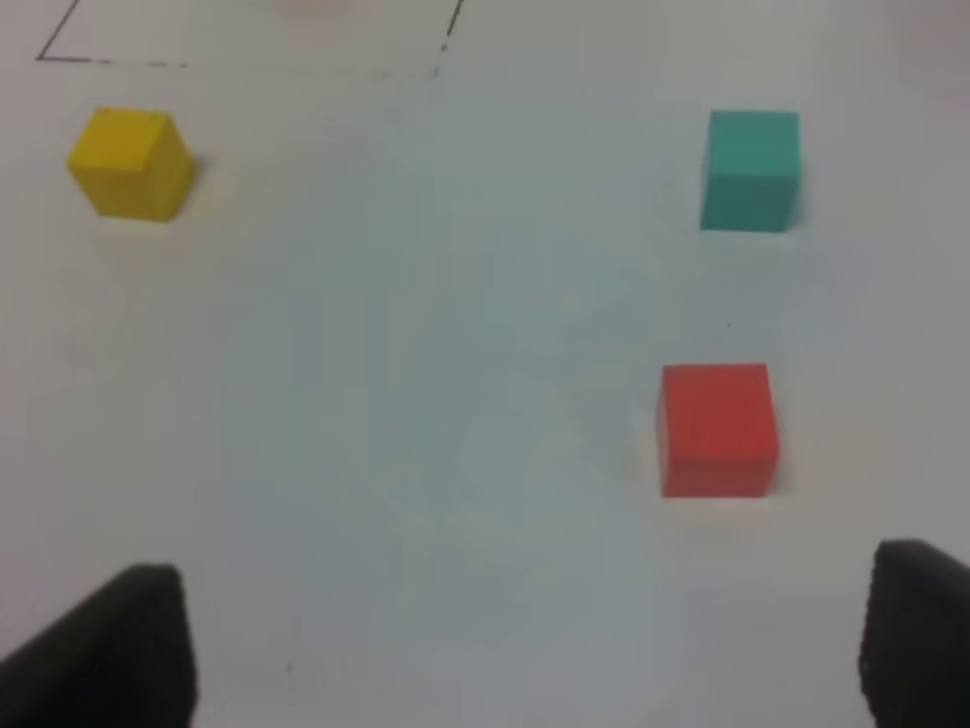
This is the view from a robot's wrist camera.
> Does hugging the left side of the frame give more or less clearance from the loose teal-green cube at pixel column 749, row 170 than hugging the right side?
more
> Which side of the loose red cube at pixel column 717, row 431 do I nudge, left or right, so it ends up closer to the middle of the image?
right
